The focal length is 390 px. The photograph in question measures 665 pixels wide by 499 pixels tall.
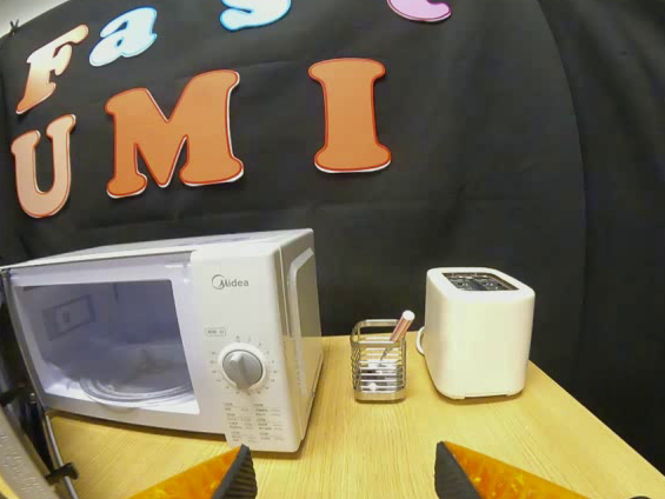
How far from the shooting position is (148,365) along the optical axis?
0.504 metres

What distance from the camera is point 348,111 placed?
0.733 metres

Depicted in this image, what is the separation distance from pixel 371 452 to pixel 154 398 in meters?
0.282

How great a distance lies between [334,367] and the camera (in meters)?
0.582

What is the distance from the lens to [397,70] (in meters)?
0.721

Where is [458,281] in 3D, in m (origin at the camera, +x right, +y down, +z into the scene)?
(0.169, 0.047, 0.481)

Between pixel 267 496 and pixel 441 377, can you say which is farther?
pixel 441 377

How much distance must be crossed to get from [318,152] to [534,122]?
49.2cm

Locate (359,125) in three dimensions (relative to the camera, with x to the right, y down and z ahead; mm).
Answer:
(55, -293, 735)

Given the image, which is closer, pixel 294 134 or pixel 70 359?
pixel 70 359

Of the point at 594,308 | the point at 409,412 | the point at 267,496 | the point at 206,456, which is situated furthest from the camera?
the point at 594,308

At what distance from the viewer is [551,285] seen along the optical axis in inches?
28.97

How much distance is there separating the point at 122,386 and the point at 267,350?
0.284m

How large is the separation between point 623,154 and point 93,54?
52.27 inches

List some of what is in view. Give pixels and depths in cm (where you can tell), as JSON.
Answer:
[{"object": "white toaster", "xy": [478, 332], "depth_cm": 40.8}, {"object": "white microwave", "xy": [240, 323], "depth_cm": 31.9}, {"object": "wire utensil holder", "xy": [379, 360]}]

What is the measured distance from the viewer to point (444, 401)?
1.435 ft

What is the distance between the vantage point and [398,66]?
721mm

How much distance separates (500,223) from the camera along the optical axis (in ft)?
2.418
